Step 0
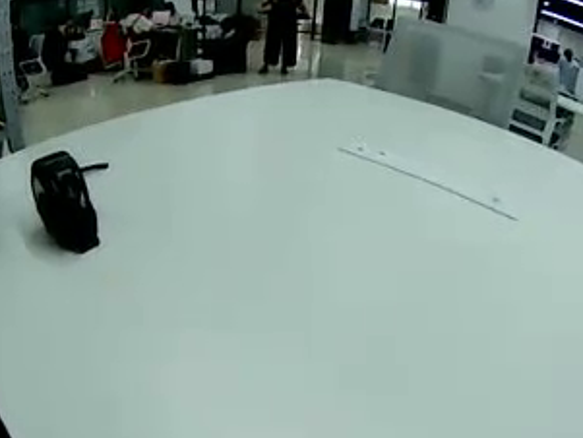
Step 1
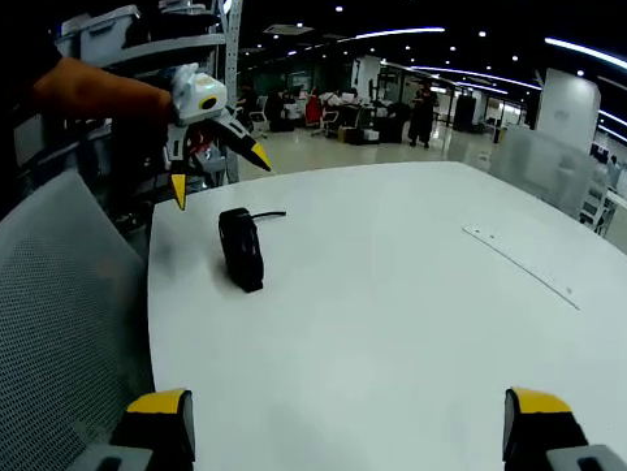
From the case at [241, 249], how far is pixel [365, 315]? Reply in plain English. Pixel [365, 315] lies at a distance from the case at [241, 249] of about 0.17 metres.
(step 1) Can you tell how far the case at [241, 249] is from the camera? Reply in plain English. The case at [241, 249] appears at a camera distance of 0.34 metres.
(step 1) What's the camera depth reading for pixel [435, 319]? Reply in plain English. In camera coordinates, pixel [435, 319] has a depth of 0.30 metres.
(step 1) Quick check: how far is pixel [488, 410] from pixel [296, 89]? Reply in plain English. The vector from pixel [488, 410] to pixel [296, 89] has a length of 6.66 metres.
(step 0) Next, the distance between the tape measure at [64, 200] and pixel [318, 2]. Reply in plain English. As the crow flies, the tape measure at [64, 200] to pixel [318, 2] is 6.17 metres.
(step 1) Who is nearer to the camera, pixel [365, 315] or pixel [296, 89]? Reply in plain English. Pixel [365, 315] and pixel [296, 89] differ in depth, and the closer of them is pixel [365, 315].
